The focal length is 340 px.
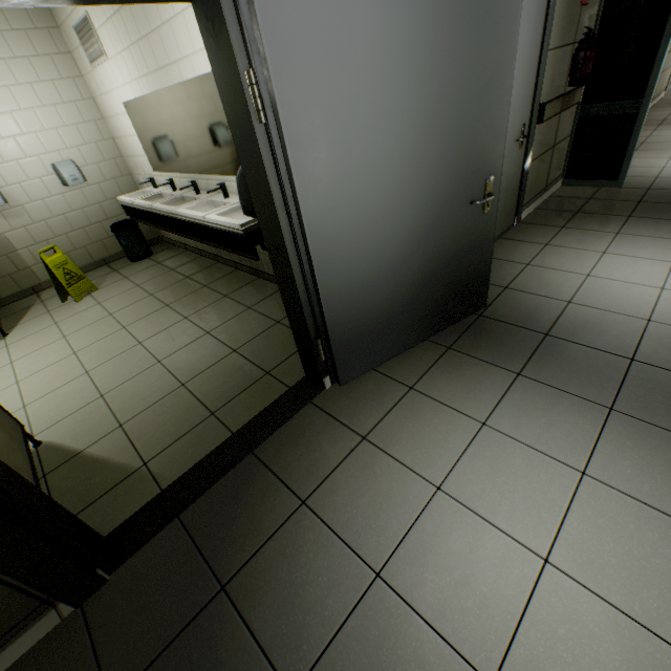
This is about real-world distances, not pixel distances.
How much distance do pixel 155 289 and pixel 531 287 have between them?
427 centimetres

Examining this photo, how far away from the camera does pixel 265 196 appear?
1655 millimetres

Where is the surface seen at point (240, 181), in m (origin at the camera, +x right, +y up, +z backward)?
(-0.51, 0.83, -1.80)

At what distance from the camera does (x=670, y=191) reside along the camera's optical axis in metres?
4.07

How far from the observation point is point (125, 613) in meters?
1.51

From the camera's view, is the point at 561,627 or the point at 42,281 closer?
the point at 561,627

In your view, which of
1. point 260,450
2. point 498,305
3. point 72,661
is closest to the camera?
point 72,661

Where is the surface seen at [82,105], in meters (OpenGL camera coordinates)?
(-3.52, 3.20, -4.66)

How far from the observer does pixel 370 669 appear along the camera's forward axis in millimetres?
1239

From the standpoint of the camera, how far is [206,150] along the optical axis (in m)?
3.42

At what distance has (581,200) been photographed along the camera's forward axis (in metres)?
4.30

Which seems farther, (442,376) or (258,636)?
(442,376)

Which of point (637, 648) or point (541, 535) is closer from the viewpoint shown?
point (637, 648)

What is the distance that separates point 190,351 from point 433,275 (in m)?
2.22

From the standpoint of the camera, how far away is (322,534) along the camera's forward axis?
1.64 metres

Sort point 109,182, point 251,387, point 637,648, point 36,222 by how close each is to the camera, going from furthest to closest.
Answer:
point 109,182, point 36,222, point 251,387, point 637,648

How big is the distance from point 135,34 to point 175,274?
250 cm

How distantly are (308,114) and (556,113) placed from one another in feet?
12.4

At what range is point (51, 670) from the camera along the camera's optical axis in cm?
139

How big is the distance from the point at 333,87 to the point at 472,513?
2.04 meters

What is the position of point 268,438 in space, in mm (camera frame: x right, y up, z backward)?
(-426, -661, -2148)

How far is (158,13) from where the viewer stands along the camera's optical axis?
2795 mm

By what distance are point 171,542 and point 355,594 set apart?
0.98 meters
